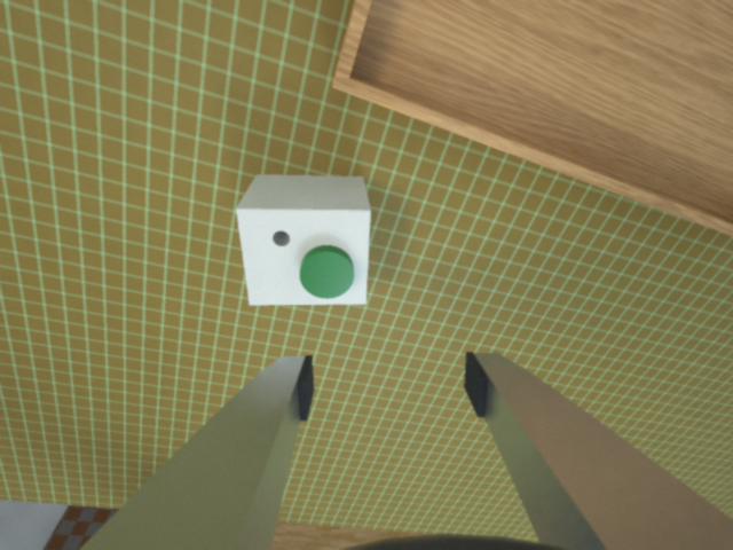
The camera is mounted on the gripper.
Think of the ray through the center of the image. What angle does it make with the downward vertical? Approximately 31 deg
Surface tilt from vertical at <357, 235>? Approximately 90 deg
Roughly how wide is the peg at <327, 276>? Approximately 3 centimetres
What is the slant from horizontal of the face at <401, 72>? Approximately 0 deg
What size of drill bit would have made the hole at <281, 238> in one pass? Approximately 1 centimetre
